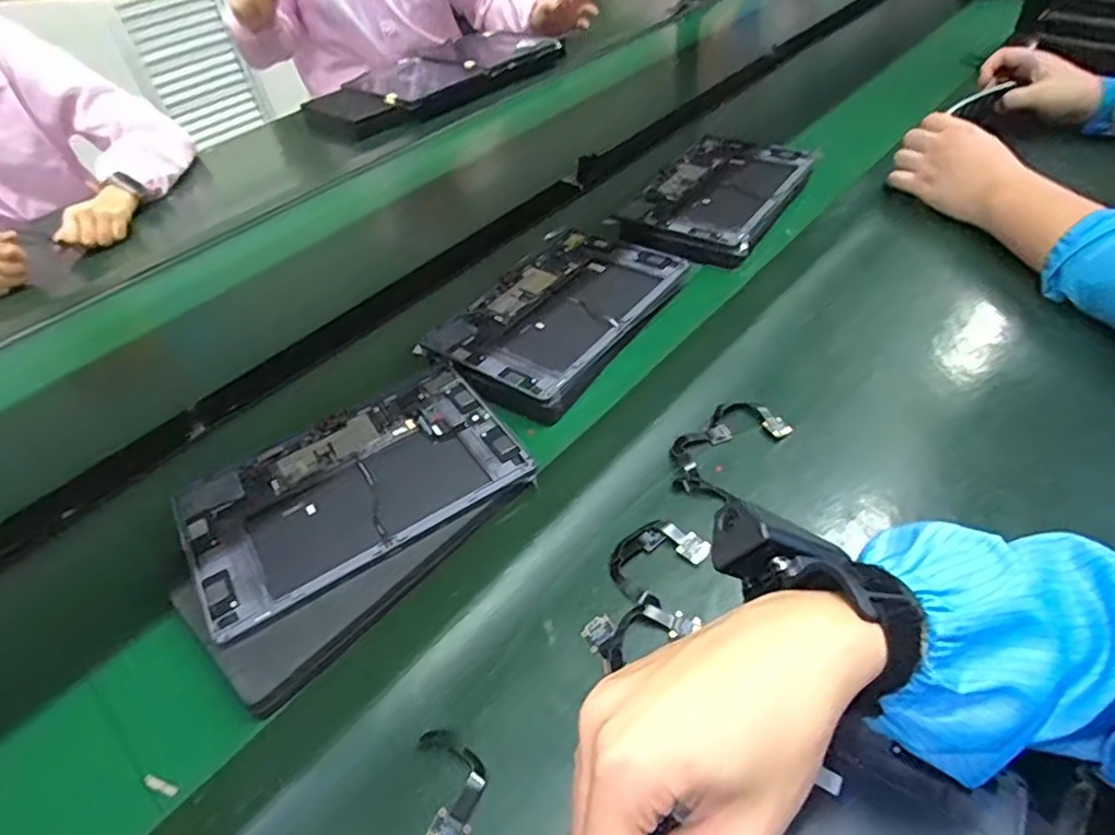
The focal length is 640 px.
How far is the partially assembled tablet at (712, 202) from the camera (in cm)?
83.1
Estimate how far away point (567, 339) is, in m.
0.672
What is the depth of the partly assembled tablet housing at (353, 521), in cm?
52.8
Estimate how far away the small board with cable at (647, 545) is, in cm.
47.7
